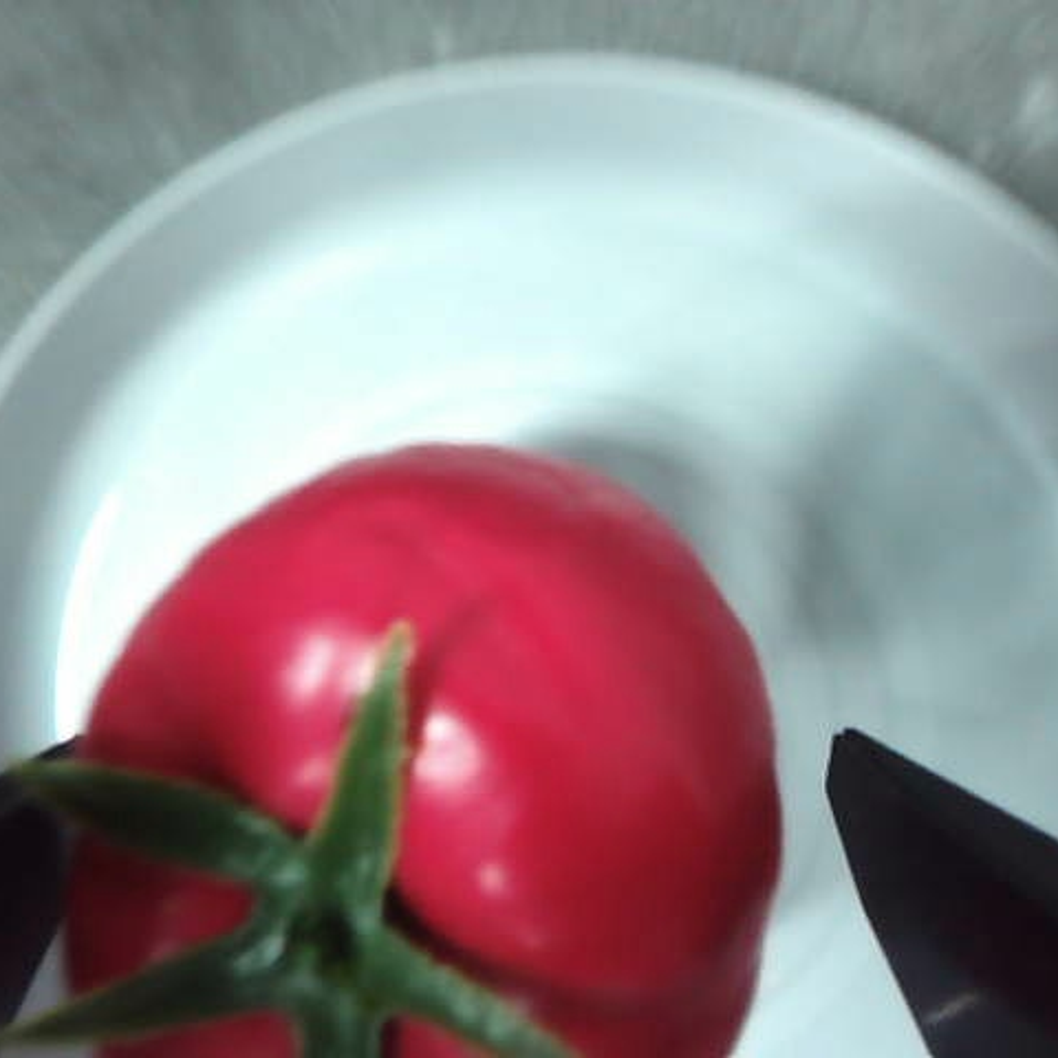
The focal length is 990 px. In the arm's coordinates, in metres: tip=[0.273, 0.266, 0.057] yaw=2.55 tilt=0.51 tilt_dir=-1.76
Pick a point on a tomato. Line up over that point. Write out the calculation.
Tomato: at (589, 860)
Spot straight below the gripper: (470, 764)
Gap right in the picture ≈ 0.018 m
Gap up in the picture ≈ -0.001 m
Picture right, in the arm's axes = (cos(yaw), sin(yaw)) = (cos(2.55), sin(2.55)) = (-0.830, 0.558)
Picture up, in the arm's axes = (-sin(yaw), cos(yaw)) = (-0.558, -0.830)
Move = gap right × picture right + gap up × picture up = 0.018 × (-0.830, 0.558) + (-0.001) × (-0.558, -0.830) = (-0.014, 0.011) m
Goal = tip + move = (0.273, 0.266) + (-0.014, 0.011) = (0.259, 0.277) m
Length of the move = √((-0.014)² + 0.011²) = 0.018 m
Lined up before the move (within 0.02 m)? 0.018 < 0.02, so yes
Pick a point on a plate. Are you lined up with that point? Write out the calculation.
Plate: at (693, 281)
Spot straight below the gripper: (470, 764)
Gap right in the picture ≈ 0.027 m
Gap up in the picture ≈ 0.067 m
Picture right, in the arm's axes = (cos(yaw), sin(yaw)) = (cos(2.55), sin(2.55)) = (-0.830, 0.558)
Picture up, in the arm's axes = (-sin(yaw), cos(yaw)) = (-0.558, -0.830)
Move = gap right × picture right + gap up × picture up = 0.027 × (-0.830, 0.558) + 0.067 × (-0.558, -0.830) = (-0.060, -0.041) m
Goal = tip + move = (0.273, 0.266) + (-0.060, -0.041) = (0.213, 0.225) m
Length of the move = √((-0.060)² + (-0.041)²) = 0.073 m
Lined up (within 0.02 m)? 0.073 ≥ 0.02, so no
